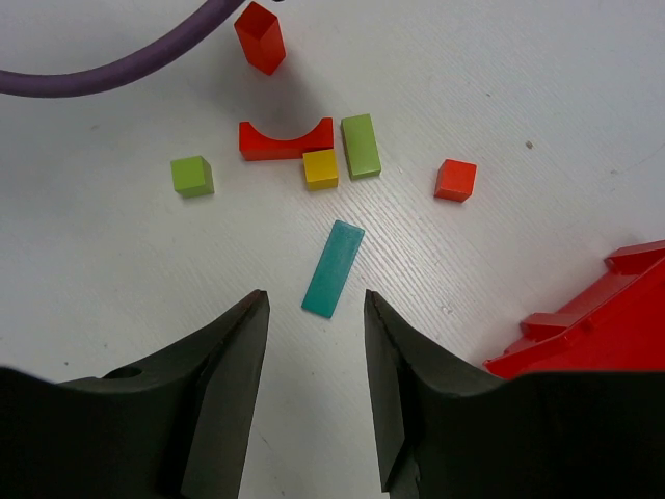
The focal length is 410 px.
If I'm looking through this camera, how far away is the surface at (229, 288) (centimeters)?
33.3 centimeters
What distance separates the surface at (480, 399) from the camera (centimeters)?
4.3 centimeters
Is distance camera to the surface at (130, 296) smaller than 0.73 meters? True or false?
True
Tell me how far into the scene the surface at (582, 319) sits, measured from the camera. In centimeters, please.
25.1 centimeters
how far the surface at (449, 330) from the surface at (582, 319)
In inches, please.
3.9 inches
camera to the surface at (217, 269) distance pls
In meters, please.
0.335 meters
